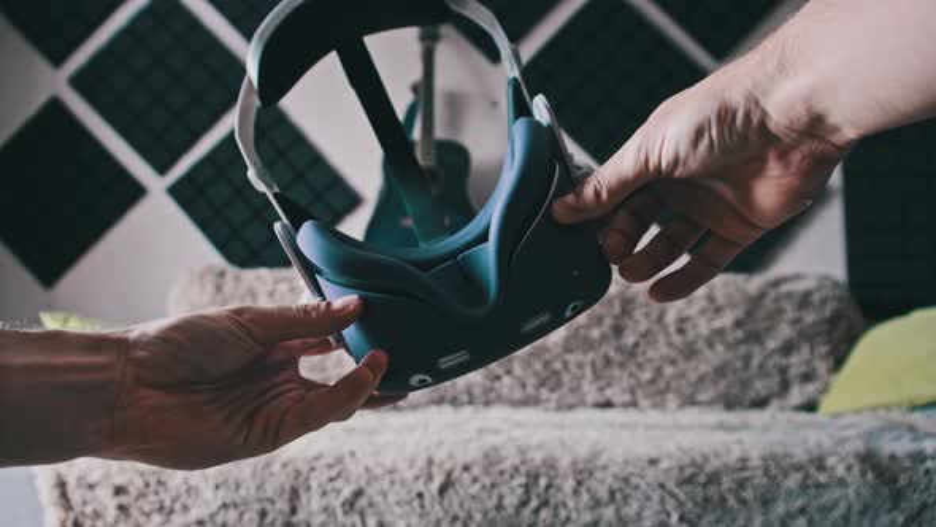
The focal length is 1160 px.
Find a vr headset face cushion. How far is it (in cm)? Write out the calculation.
Pixel: (429, 257)
Edges: (330, 280), (552, 175)
Size in pixels = √((552 − 330)² + (280 − 175)²) = 246 px
Real size ≈ 15.0 cm
Depth = focal length × real size ÷ size in pixels = 1160 × 15.0 ÷ 246 = 70.7 cm
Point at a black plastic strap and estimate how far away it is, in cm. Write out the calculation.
Pixel: (391, 137)
Edges: (349, 42), (435, 238)
Size in pixels = √((435 − 349)² + (238 − 42)²) = 214 px
Real size ≈ 15.0 cm
Depth = focal length × real size ÷ size in pixels = 1160 × 15.0 ÷ 214 = 81.3 cm
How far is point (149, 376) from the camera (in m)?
0.724
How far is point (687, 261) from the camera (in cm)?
82.5
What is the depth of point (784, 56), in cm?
69.8
